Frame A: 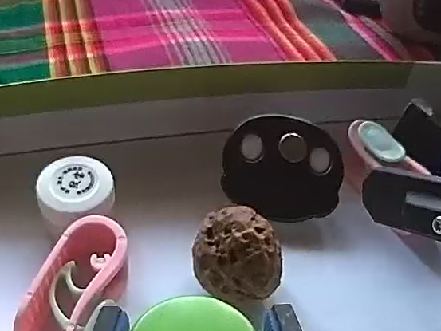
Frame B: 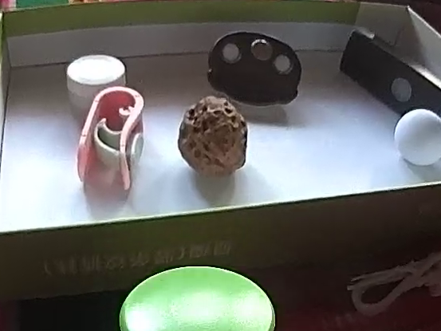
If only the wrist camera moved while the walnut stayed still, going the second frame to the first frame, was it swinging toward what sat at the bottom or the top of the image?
The top.

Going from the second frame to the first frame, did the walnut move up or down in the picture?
Down.

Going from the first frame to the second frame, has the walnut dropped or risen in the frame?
Risen.

